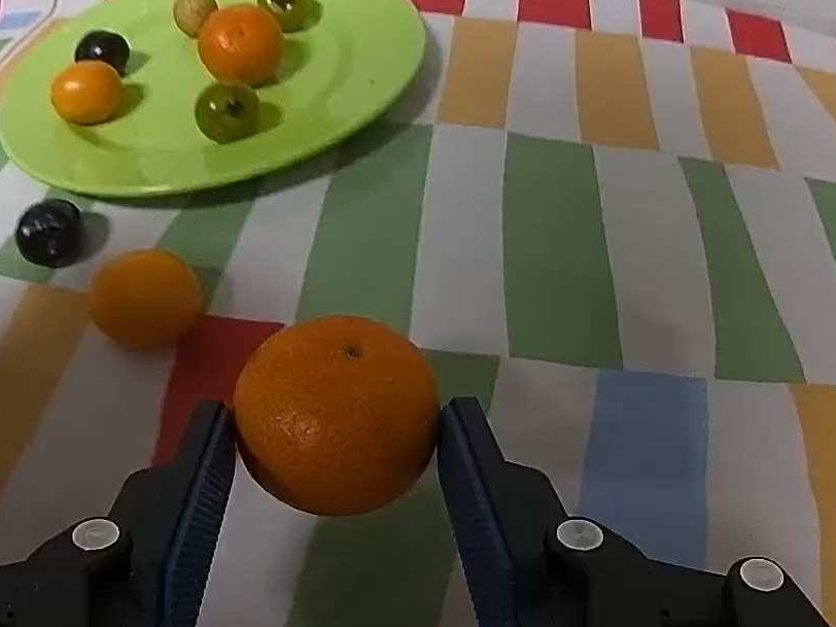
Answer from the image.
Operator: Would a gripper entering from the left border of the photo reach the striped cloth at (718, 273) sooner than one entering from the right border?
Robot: no
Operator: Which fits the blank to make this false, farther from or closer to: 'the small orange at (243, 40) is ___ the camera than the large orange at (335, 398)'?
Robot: closer to
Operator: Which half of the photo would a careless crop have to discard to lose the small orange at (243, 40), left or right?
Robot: left
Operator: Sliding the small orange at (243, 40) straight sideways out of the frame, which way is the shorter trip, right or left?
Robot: left
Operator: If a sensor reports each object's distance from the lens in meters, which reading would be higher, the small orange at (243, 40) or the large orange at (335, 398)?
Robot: the small orange
